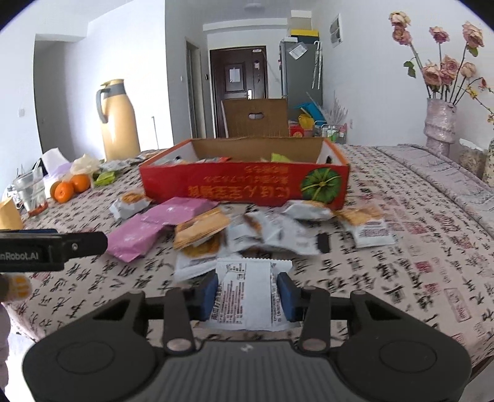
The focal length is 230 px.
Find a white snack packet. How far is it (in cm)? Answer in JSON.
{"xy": [302, 210], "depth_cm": 27.3}
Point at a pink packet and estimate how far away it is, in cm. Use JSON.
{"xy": [132, 239], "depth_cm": 24.6}
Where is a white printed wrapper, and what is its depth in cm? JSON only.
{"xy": [247, 302], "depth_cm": 11.7}
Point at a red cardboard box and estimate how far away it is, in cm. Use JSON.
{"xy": [244, 179], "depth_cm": 32.2}
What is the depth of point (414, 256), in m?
0.217
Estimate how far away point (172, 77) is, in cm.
243.9
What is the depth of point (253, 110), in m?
1.244
